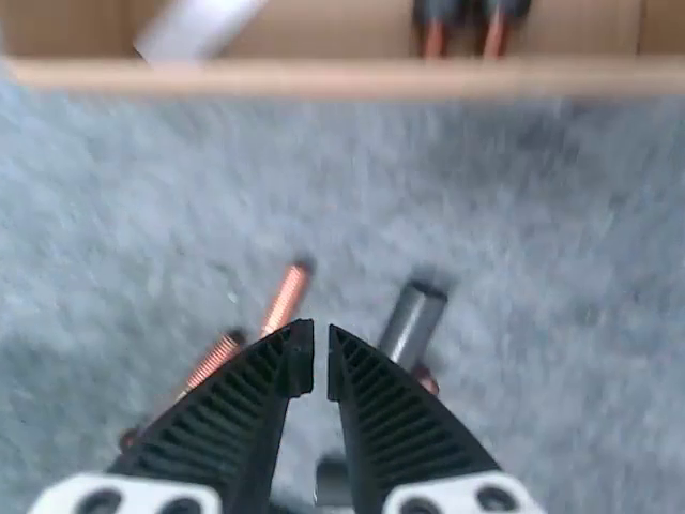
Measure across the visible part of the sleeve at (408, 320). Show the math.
True size: about 1.8 cm
Opposite edges: (391, 313), (433, 332)
Apparent size = sqrt((433 - 391)^2 + (332 - 313)^2) = 46 px
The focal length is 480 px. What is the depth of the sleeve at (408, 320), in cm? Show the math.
Depth = focal length * true size / apparent size = 480 * 1.8 / 46 = 18.8 cm
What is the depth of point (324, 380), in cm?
20.7
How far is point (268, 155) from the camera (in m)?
0.183
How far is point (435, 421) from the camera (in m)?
0.094
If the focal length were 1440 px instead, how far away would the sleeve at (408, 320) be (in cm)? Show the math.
Depth = focal length * true size / apparent size = 1440 * 1.8 / 46 = 56.3 cm
